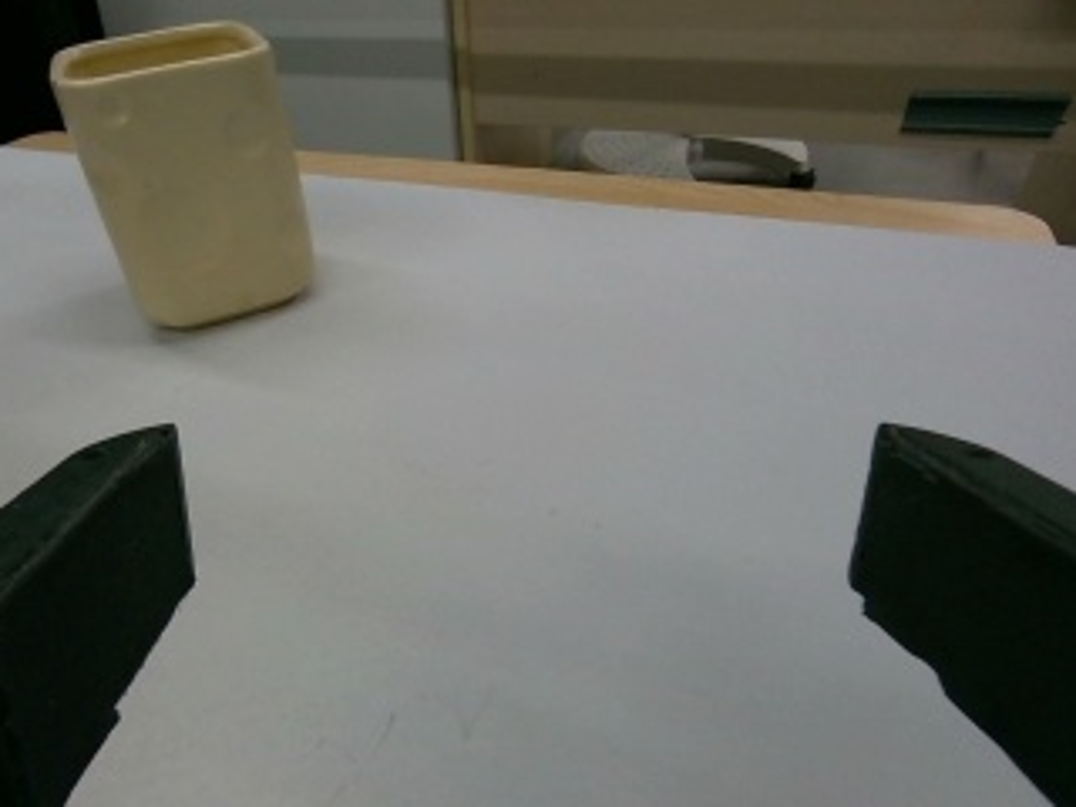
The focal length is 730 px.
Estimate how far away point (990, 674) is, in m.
0.074
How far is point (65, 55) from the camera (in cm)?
29.8
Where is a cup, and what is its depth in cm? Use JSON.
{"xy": [166, 92], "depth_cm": 26.5}
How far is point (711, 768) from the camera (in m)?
0.159
